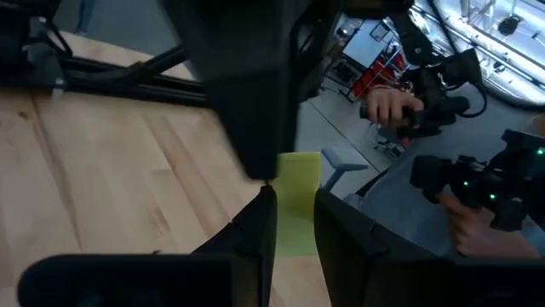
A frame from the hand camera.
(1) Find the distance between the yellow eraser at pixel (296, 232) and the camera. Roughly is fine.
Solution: It's about 0.11m away.
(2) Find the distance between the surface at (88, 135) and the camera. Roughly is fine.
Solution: It's about 0.36m away.
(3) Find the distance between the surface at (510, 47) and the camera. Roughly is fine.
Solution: It's about 3.83m away.
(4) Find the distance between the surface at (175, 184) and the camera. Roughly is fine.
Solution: It's about 0.39m away.
